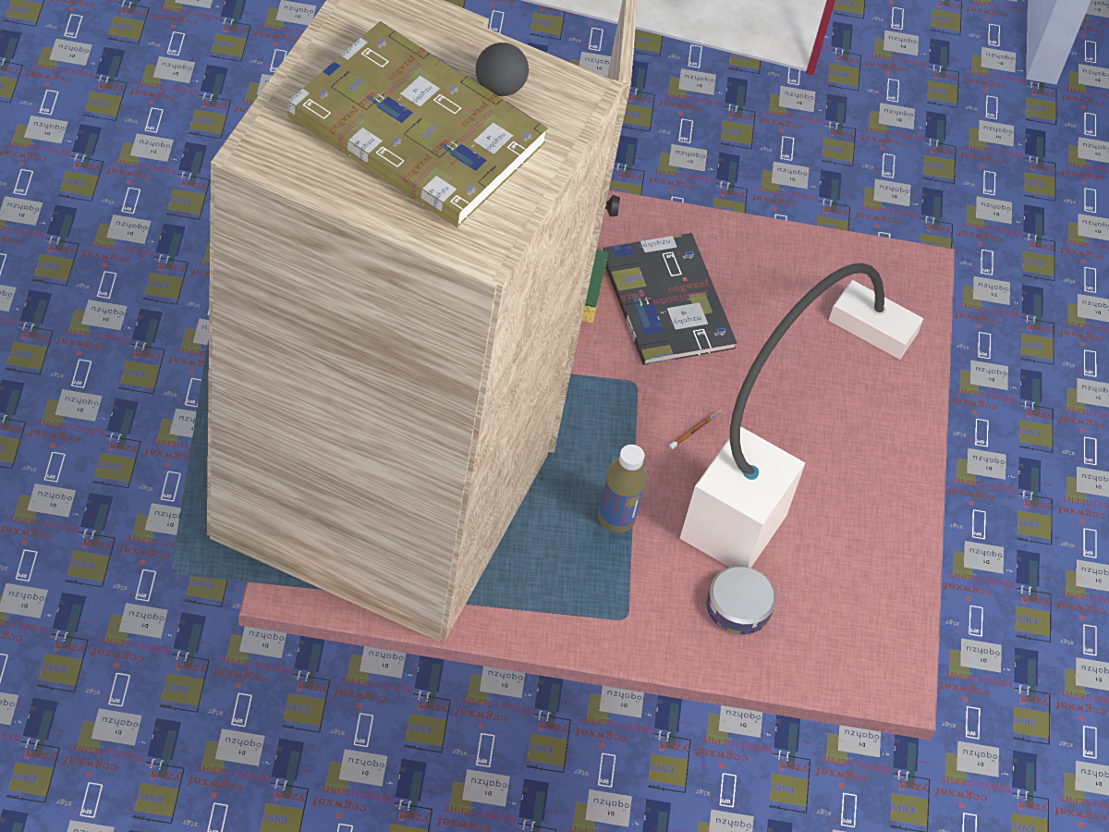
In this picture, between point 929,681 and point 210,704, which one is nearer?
point 929,681

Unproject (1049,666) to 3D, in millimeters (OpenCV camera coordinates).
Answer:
(821, 416, 4263)

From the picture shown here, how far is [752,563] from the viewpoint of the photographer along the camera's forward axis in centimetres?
329.0

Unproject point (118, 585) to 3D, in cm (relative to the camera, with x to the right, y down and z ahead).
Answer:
(-70.3, 27.4, 414.5)

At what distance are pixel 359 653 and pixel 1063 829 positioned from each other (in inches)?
45.54

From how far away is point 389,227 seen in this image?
2.623 metres

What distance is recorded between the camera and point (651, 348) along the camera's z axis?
11.363 feet

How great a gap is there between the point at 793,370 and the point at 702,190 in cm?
132.9

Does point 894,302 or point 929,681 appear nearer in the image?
point 929,681

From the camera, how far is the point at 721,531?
3.245 meters

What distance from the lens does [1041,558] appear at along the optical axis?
14.385 feet

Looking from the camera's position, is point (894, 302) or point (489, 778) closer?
point (894, 302)

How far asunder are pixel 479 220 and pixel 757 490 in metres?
0.722

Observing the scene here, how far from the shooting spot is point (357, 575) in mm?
3144

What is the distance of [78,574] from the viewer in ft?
13.610

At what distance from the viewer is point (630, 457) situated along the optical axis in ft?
10.496

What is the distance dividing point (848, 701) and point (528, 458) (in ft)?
1.643
